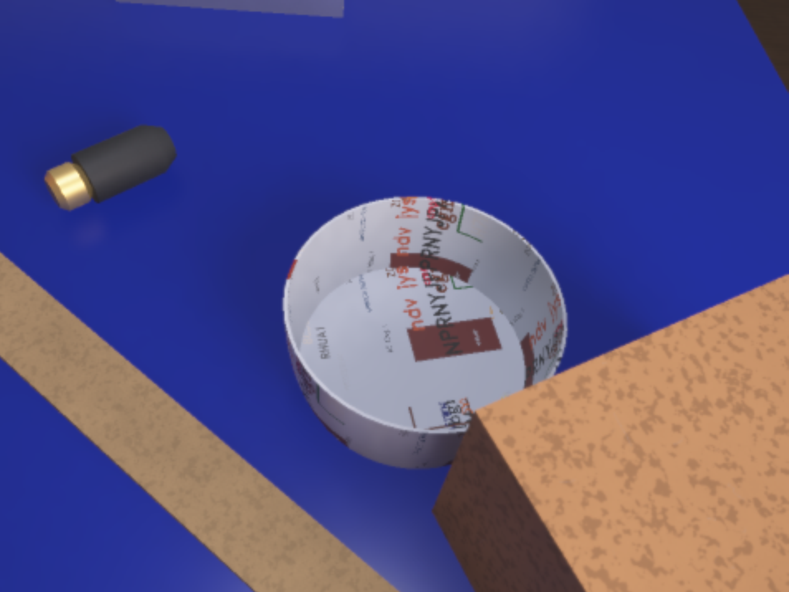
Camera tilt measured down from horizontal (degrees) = 54
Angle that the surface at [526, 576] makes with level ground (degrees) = 90
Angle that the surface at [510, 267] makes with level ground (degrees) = 86
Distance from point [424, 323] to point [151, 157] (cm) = 13.1
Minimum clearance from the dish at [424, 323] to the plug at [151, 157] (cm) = 8.8
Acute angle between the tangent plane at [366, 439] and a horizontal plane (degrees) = 85
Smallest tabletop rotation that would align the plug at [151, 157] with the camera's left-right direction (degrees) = 40
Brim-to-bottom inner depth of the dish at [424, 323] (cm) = 3.6
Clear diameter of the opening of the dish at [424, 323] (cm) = 9.0
